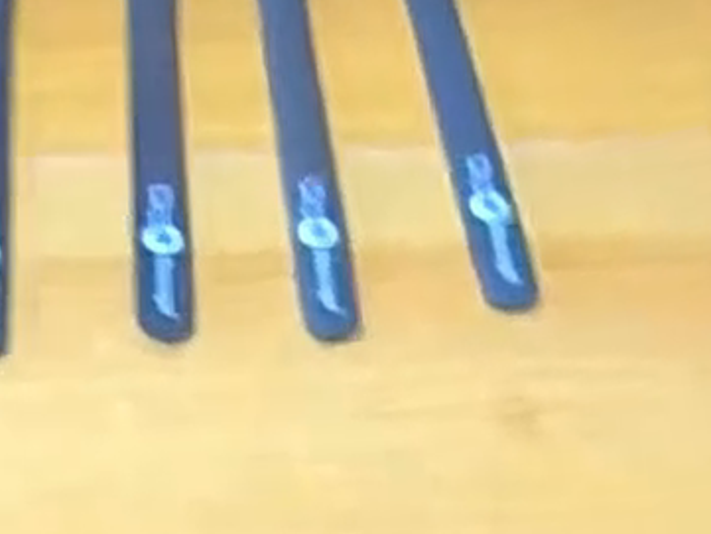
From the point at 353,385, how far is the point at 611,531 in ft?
0.281

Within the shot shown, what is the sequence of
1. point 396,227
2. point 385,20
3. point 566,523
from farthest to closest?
point 385,20 → point 396,227 → point 566,523

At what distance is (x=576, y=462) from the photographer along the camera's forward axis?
0.450m

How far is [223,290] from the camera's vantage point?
48.2 cm

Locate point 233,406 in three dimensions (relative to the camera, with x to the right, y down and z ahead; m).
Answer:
(-0.037, 0.043, 0.454)

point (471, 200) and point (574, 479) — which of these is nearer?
point (574, 479)

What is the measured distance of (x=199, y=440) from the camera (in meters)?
0.446

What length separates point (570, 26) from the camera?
66.4cm

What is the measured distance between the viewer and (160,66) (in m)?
0.543

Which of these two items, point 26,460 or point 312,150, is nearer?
point 26,460

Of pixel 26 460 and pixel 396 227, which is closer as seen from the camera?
pixel 26 460

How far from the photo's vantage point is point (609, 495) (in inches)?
17.46

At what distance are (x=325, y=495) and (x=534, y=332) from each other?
9.3 centimetres

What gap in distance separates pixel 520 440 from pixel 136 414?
0.379 ft

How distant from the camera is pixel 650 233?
523 millimetres

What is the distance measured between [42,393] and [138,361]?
0.103ft

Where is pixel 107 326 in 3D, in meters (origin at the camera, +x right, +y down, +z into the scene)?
(-0.079, 0.019, 0.467)

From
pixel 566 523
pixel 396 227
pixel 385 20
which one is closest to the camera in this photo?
pixel 566 523

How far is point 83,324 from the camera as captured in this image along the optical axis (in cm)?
46.7

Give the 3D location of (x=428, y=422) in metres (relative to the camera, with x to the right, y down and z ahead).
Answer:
(0.021, 0.047, 0.454)

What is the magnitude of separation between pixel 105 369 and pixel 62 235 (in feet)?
0.181

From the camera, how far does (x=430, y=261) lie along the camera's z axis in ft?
1.622

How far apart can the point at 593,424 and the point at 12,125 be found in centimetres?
22.4
